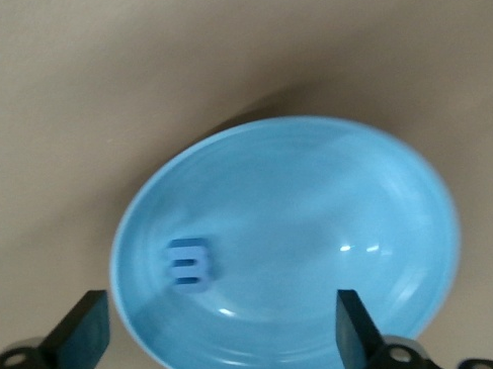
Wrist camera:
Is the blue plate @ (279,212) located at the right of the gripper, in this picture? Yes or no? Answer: yes
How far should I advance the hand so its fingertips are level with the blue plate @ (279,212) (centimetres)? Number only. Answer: 6.6
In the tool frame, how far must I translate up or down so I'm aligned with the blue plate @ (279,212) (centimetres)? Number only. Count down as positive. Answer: -2.1
